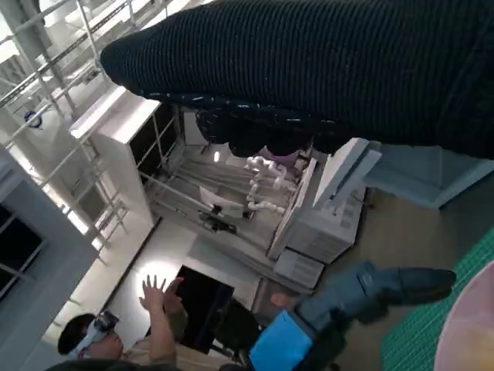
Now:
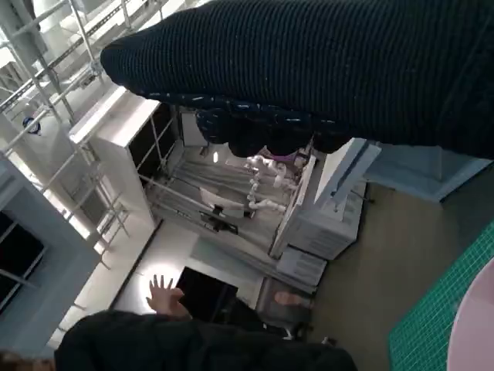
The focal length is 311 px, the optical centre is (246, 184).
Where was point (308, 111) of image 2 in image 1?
on the gripper
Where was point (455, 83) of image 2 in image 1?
on the gripper
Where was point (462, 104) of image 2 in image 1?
on the gripper
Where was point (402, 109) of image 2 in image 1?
on the gripper
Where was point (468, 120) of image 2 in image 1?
on the gripper
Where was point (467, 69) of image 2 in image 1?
on the gripper
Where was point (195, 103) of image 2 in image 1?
on the gripper
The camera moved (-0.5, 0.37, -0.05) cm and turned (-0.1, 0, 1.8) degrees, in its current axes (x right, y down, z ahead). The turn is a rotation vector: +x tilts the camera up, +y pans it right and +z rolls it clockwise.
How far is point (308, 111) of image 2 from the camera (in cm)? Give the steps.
Same point in image 1: it moves with the camera, so can't triangulate
Depth ≈ 7.6 cm
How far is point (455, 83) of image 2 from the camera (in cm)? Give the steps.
Same point in image 1: it moves with the camera, so can't triangulate
Depth ≈ 6.0 cm
